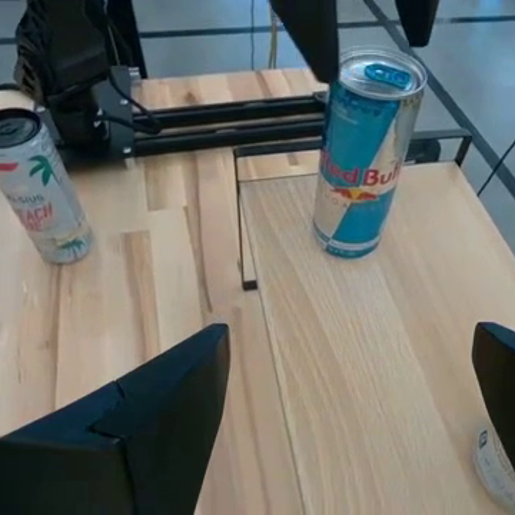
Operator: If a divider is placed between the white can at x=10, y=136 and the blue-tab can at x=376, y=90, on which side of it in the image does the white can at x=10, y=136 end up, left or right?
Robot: left
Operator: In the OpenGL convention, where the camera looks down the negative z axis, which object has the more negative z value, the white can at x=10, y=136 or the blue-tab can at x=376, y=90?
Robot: the white can
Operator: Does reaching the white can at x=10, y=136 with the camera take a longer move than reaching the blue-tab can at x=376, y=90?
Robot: yes
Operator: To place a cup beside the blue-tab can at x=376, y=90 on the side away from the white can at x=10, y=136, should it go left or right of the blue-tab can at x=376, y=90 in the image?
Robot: right
